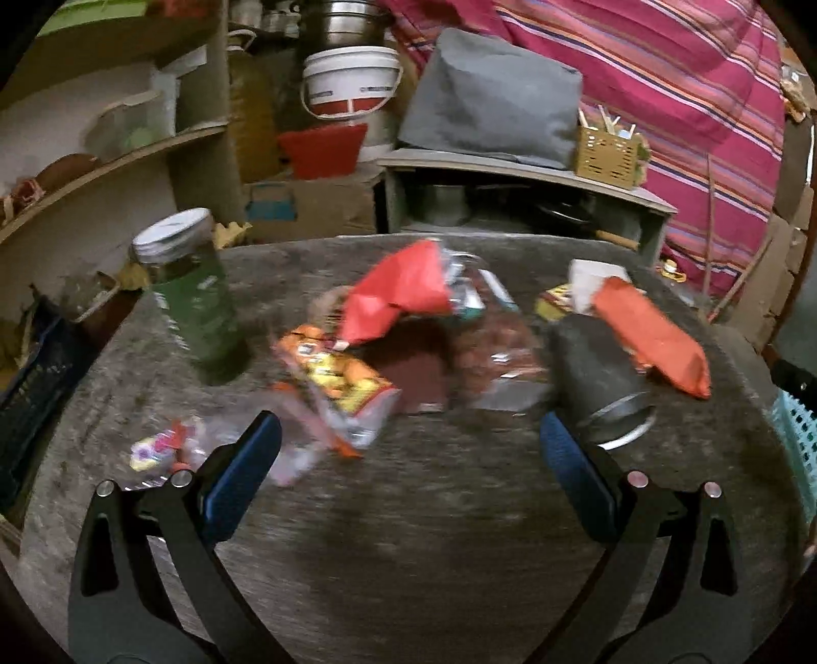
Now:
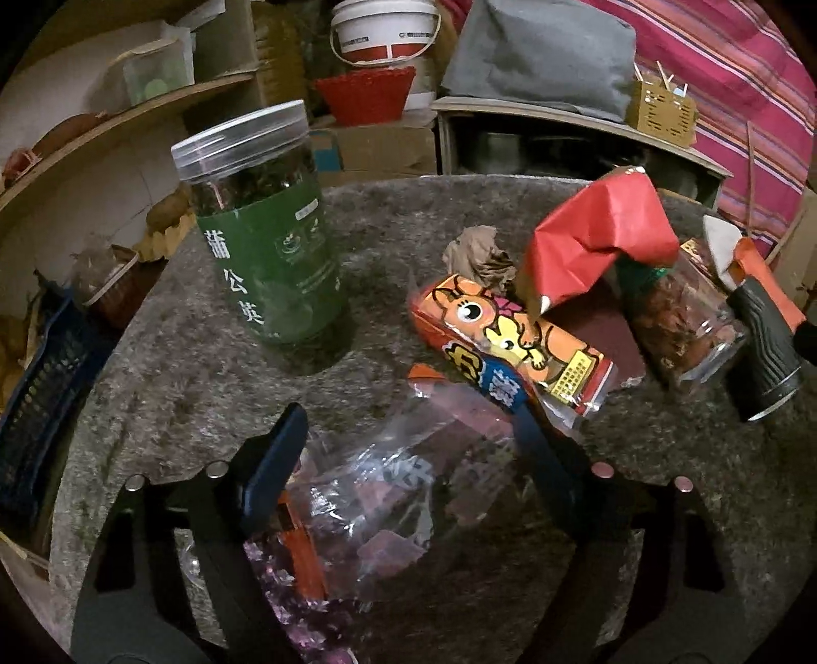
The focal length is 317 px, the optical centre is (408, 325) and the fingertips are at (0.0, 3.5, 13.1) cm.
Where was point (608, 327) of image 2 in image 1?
[423, 363]
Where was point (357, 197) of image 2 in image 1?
[280, 256]
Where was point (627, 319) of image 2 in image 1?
[443, 357]
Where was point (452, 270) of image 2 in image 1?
[309, 320]
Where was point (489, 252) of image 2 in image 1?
[332, 307]
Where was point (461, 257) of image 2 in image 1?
[319, 310]
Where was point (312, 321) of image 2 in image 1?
[214, 351]
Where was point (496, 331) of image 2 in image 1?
[320, 363]
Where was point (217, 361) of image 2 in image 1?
[164, 373]
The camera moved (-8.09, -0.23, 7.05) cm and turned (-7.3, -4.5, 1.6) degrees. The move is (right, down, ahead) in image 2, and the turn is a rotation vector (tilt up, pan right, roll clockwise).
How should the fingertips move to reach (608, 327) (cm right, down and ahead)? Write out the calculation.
Match in image 1: (423, 363)
Lens distortion: too large to triangulate
Depth ≈ 14.7 cm
Right of the camera ≈ 10.9 cm
Down from the camera ≈ 0.1 cm
Offset = (right, down, depth) - fingertips = (10.9, 0.1, 14.7) - (0.0, 3.5, 13.1) = (10.9, -3.4, 1.6) cm
Between the fingers? no
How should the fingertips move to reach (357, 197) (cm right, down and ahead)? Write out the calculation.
Match in image 1: (280, 256)
Lens distortion: too large to triangulate
Depth ≈ 28.7 cm
Right of the camera ≈ -5.0 cm
Down from the camera ≈ -12.4 cm
Offset = (right, down, depth) - fingertips = (-5.0, -12.4, 28.7) - (0.0, 3.5, 13.1) = (-5.0, -15.9, 15.6) cm
Between the fingers? no
